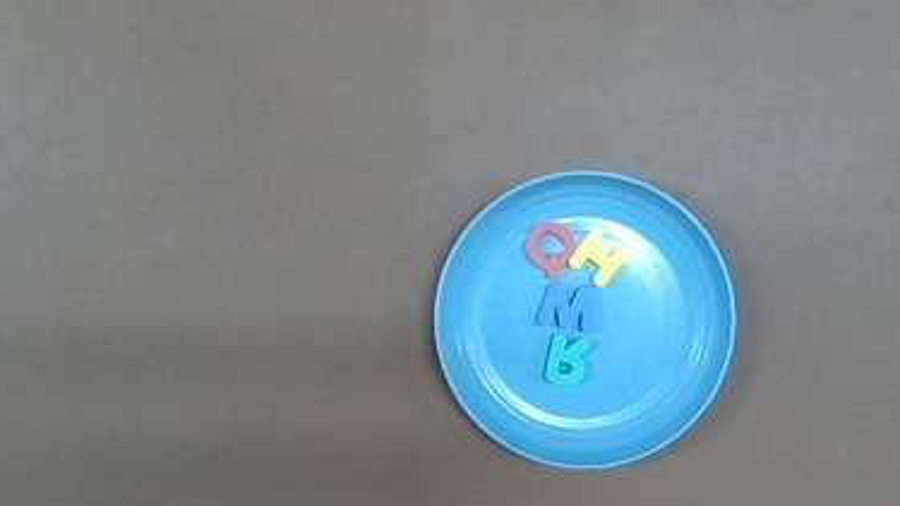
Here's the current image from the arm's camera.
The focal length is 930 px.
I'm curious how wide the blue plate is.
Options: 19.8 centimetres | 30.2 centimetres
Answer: 19.8 centimetres
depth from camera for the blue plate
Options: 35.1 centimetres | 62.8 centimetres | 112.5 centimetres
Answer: 62.8 centimetres
